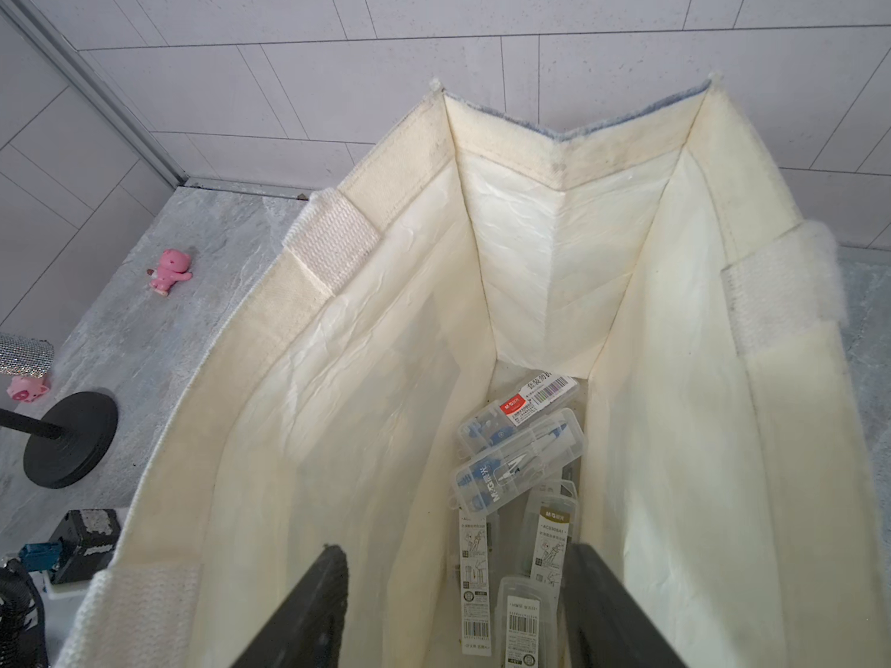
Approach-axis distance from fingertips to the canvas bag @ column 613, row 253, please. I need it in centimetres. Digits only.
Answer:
18.7
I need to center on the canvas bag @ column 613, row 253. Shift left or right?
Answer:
right
